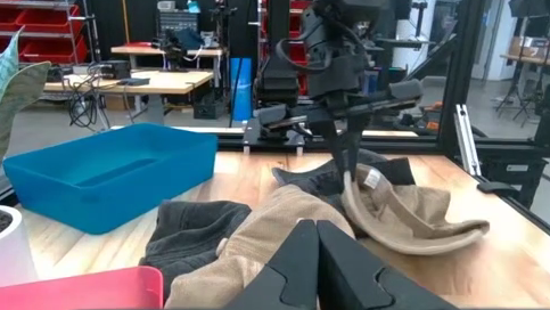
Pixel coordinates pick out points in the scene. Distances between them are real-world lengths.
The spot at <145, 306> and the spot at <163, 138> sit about 16.9 in from each other.
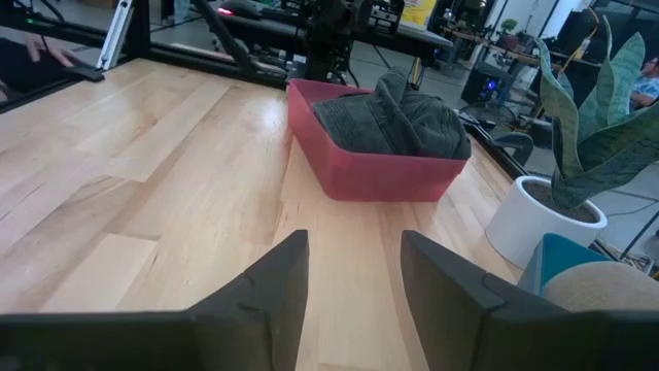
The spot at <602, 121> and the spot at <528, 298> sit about 13.1 in from each other.
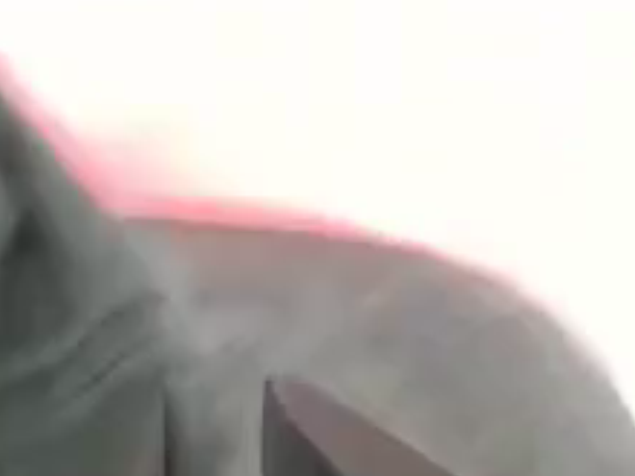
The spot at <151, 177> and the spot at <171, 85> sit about 1.0 in from each other.
